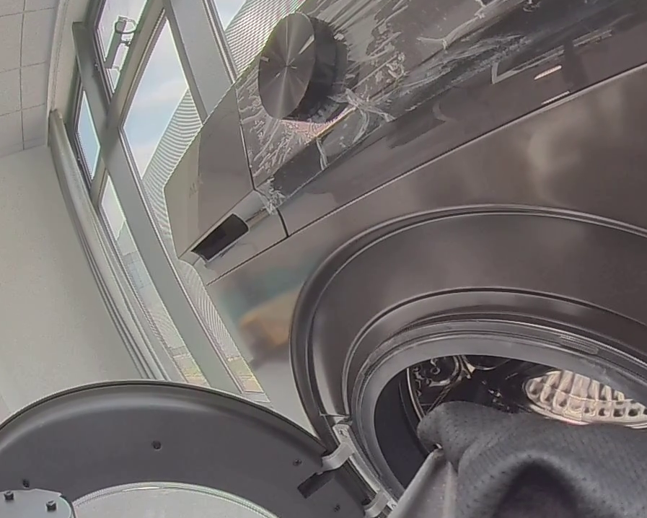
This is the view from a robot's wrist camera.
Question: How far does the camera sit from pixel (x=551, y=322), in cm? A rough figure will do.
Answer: 16 centimeters

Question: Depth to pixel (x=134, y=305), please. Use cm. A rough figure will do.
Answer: 344 centimeters

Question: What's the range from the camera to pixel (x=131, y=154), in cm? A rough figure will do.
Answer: 249 centimeters

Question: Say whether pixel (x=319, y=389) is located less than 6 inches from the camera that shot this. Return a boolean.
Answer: false

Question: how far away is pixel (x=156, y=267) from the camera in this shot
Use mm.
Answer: 2517 millimeters

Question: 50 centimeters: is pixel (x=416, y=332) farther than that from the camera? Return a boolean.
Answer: false

